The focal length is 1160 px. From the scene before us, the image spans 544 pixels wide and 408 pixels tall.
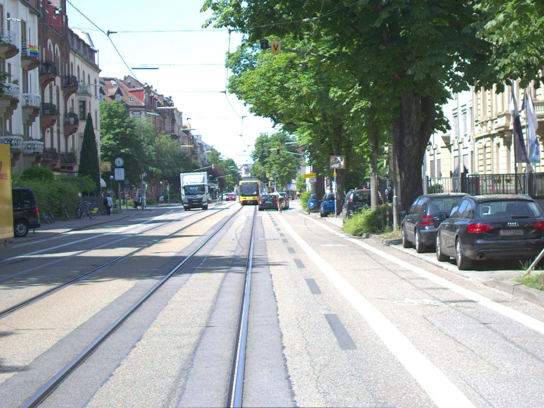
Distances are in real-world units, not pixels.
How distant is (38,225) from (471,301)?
108 ft

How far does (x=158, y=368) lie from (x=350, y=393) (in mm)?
2144

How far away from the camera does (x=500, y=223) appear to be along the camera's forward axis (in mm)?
21557

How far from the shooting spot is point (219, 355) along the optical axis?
10.8m

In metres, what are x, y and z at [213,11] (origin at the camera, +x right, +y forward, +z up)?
(-1.96, 38.72, 6.35)

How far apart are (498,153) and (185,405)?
6660cm

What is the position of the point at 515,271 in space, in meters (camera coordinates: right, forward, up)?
(4.46, 21.30, -1.22)

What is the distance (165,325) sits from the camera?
43.3ft

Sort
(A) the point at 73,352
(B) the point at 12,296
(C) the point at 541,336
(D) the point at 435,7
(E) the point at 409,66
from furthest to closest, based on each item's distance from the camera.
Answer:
(E) the point at 409,66 > (D) the point at 435,7 > (B) the point at 12,296 > (C) the point at 541,336 > (A) the point at 73,352

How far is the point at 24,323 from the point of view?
44.6 ft

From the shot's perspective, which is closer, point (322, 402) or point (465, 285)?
point (322, 402)

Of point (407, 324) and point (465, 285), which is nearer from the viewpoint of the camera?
point (407, 324)

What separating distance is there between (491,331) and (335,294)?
4341 mm

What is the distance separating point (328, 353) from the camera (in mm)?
10729

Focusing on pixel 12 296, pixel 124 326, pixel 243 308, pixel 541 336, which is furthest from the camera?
pixel 12 296

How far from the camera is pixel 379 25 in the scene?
111 ft

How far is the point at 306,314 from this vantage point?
14.1 m

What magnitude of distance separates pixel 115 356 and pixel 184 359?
0.83 meters

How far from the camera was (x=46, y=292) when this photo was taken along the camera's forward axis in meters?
17.7

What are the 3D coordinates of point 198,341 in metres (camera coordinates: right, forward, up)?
(-0.74, 11.72, -1.38)

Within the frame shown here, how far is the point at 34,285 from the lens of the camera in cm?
1923

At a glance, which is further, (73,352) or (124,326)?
(124,326)

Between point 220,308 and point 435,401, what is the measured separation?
6983 millimetres
